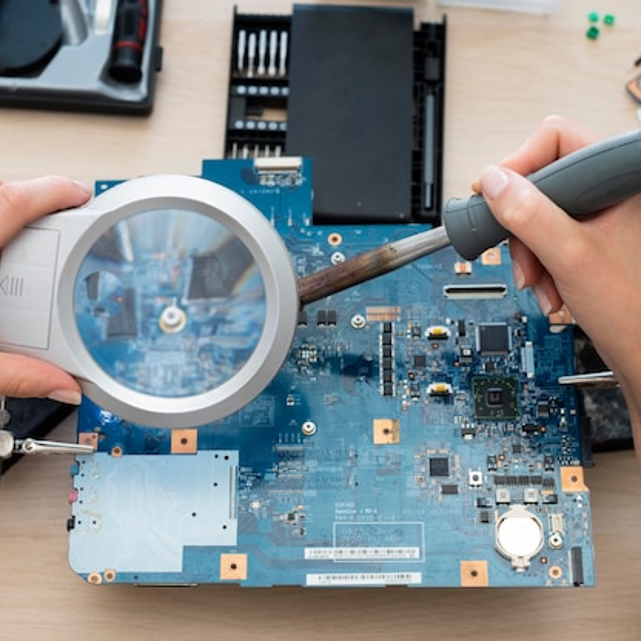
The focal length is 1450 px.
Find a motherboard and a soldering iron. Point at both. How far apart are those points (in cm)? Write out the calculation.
Motherboard: at (359, 436), depth ≈ 60.7 cm
Soldering iron: at (558, 182), depth ≈ 54.6 cm
Difference across the image ≈ 12.3 cm
Depth difference = 60.7 − 54.6 = 6.1 cm
Distance = √(difference across the image² + depth difference²) = √(12.3² + 6.1²) = 13.7 cm
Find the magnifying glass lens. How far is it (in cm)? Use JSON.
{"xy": [170, 302], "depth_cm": 57.2}
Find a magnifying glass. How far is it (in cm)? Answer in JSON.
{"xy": [153, 299], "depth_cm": 57.2}
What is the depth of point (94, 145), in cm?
69.1
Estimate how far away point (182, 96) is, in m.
0.696
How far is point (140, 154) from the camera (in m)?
0.688
